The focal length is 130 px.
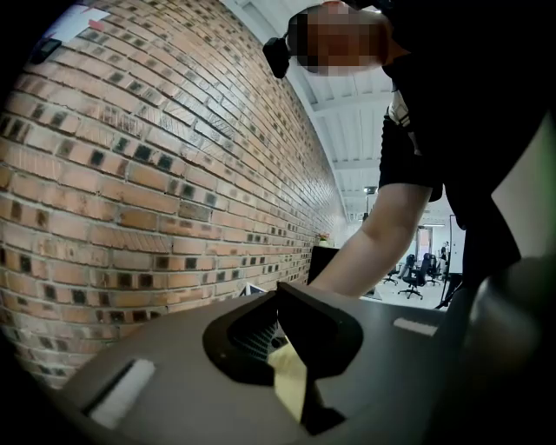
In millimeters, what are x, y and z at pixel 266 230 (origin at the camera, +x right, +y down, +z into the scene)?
(-76, 64, 820)

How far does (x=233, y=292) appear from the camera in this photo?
1.801 ft

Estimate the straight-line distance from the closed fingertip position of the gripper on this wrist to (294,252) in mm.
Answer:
1109

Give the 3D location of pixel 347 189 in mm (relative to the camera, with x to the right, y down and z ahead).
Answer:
(2177, -1003, 3812)

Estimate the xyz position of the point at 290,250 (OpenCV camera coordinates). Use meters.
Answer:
(0.107, 0.264, 1.122)

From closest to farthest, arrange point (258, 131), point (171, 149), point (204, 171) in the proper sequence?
point (171, 149)
point (204, 171)
point (258, 131)

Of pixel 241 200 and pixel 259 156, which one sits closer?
pixel 241 200

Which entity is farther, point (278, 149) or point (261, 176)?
point (278, 149)

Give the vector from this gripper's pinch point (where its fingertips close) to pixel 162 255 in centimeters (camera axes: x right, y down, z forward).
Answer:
(-36.4, 5.5, 20.6)

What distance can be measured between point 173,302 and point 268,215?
679mm

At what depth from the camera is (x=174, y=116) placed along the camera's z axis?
32.6 centimetres

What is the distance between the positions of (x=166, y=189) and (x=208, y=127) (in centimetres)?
34.0

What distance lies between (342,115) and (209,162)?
2.305m

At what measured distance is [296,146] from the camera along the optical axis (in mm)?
1383

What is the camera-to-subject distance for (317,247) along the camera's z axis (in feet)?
5.245

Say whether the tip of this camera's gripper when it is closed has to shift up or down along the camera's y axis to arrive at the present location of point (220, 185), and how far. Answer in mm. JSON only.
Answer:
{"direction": "up", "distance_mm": 206}

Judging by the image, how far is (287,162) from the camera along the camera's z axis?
1.174 metres

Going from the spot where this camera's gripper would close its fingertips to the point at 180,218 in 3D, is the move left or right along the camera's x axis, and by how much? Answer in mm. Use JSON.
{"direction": "left", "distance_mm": 336}

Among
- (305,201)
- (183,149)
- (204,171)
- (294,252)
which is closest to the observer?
(183,149)

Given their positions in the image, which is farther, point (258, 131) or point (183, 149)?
point (258, 131)

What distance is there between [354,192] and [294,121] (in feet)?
10.798

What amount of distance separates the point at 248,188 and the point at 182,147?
37.3 cm

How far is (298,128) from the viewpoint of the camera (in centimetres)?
147.4

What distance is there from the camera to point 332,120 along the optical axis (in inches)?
70.58

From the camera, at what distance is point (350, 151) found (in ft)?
8.440

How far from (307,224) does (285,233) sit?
637 millimetres

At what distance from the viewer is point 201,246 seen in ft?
1.457
